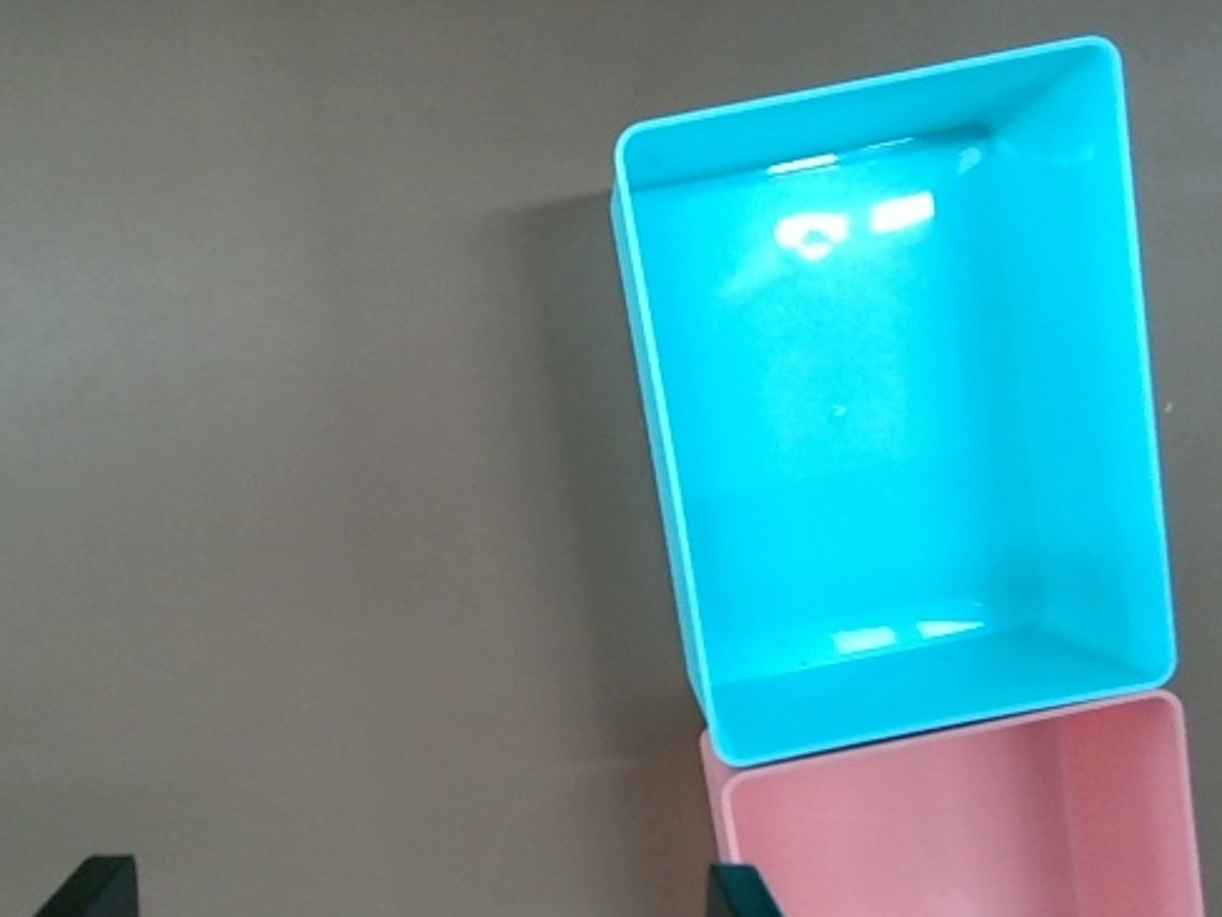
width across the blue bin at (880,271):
244 millimeters
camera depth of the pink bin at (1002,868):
606 millimeters
